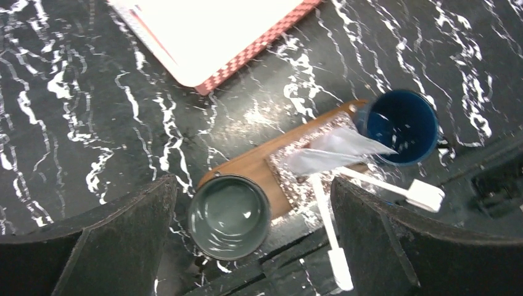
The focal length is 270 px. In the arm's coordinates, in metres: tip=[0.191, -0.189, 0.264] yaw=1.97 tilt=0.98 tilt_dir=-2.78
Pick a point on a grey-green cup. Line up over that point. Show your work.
Grey-green cup: pixel (229, 208)
Going straight down, the gripper lands at: (246, 179)
Offset right in the image ≈ -0.021 m
Offset up in the image ≈ -0.039 m
Image right, in the arm's axes = (cos(yaw), sin(yaw)) = (cos(1.97), sin(1.97)) = (-0.389, 0.921)
Image up, in the arm's axes = (-sin(yaw), cos(yaw)) = (-0.921, -0.389)
Move = offset right × image right + offset up × image up = -0.021 × (-0.389, 0.921) + (-0.039) × (-0.921, -0.389) = (0.044, -0.004) m
Goal = tip + move = (0.191, -0.189) + (0.044, -0.004) = (0.235, -0.193) m
Length of the move = √(0.044² + (-0.004)²) = 0.044 m
Lined up before the move (within 0.02 m)? 0.044 ≥ 0.02, so no
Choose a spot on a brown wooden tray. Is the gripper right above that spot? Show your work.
Brown wooden tray: pixel (247, 166)
Going straight down, the gripper lands at: (246, 179)
Offset right in the image ≈ 0.003 m
Offset up in the image ≈ 0.018 m
Image right, in the arm's axes = (cos(yaw), sin(yaw)) = (cos(1.97), sin(1.97)) = (-0.389, 0.921)
Image up, in the arm's axes = (-sin(yaw), cos(yaw)) = (-0.921, -0.389)
Move = offset right × image right + offset up × image up = 0.003 × (-0.389, 0.921) + 0.018 × (-0.921, -0.389) = (-0.018, -0.004) m
Goal = tip + move = (0.191, -0.189) + (-0.018, -0.004) = (0.173, -0.193) m
Length of the move = √((-0.018)² + (-0.004)²) = 0.018 m
Lined up (within 0.02 m)? 0.018 < 0.02, so yes
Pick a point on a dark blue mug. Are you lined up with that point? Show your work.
Dark blue mug: pixel (396, 119)
Going straight down, the gripper lands at: (246, 179)
Offset right in the image ≈ 0.205 m
Offset up in the image ≈ 0.082 m
Image right, in the arm's axes = (cos(yaw), sin(yaw)) = (cos(1.97), sin(1.97)) = (-0.389, 0.921)
Image up, in the arm's axes = (-sin(yaw), cos(yaw)) = (-0.921, -0.389)
Move = offset right × image right + offset up × image up = 0.205 × (-0.389, 0.921) + 0.082 × (-0.921, -0.389) = (-0.155, 0.157) m
Goal = tip + move = (0.191, -0.189) + (-0.155, 0.157) = (0.036, -0.032) m
Length of the move = √((-0.155)² + 0.157²) = 0.221 m
Lined up (within 0.02 m)? 0.221 ≥ 0.02, so no
